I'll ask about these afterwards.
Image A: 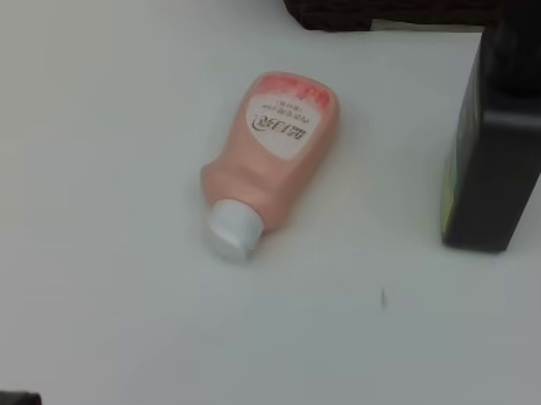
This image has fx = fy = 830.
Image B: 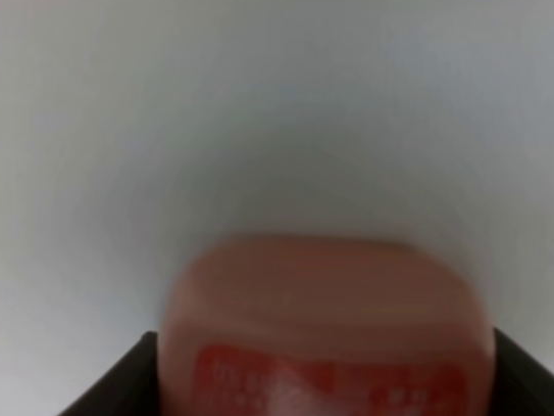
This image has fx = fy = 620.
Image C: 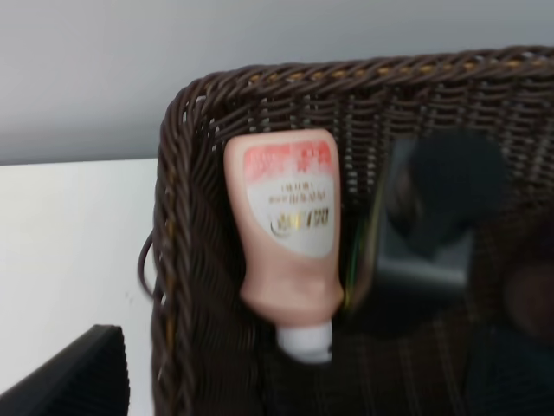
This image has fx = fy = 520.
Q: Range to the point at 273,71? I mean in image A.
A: Estimated at 0.510 m.
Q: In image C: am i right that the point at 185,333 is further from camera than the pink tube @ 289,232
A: No
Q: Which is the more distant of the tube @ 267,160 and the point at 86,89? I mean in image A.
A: The point at 86,89 is the more distant one.
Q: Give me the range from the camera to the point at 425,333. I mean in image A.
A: I'd estimate 0.404 m.
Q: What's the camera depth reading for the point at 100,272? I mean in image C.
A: 0.296 m.
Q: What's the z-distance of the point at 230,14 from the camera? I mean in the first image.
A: The camera is 0.536 m from the point at 230,14.
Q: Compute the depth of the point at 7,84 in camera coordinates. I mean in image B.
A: Roughly 0.105 m.
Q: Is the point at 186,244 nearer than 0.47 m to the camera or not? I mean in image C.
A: Yes
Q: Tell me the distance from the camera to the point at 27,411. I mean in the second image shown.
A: Depth: 0.130 m.
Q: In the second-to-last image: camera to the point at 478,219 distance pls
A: 0.111 m.
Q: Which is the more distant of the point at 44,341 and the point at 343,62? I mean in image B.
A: The point at 44,341 is farther.
